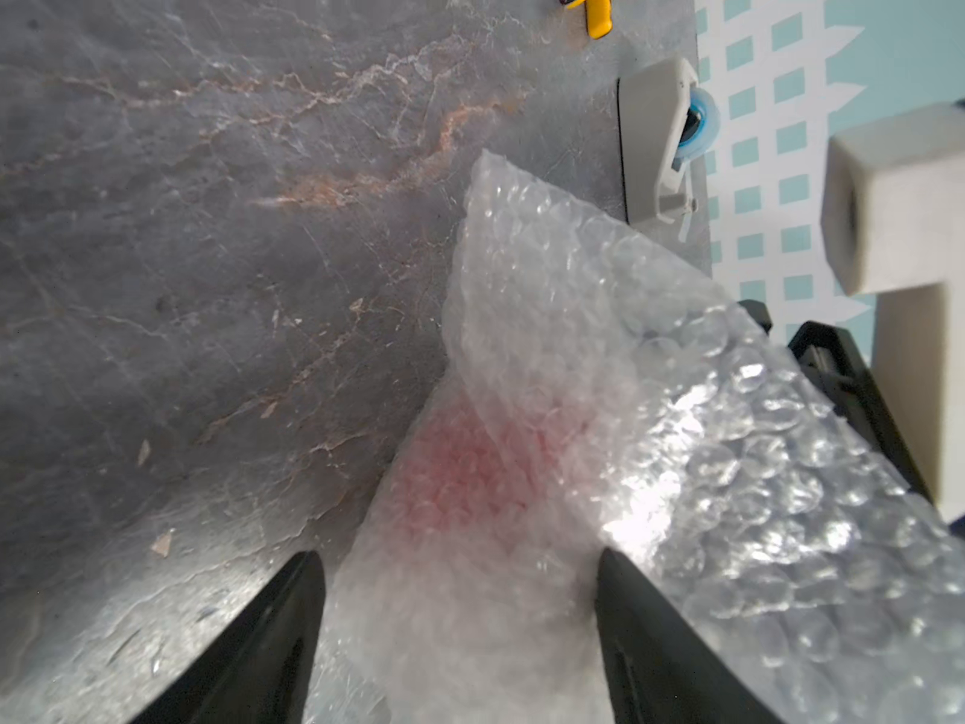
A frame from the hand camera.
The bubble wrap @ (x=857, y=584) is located 9.2 cm from the end effector's fingertips.
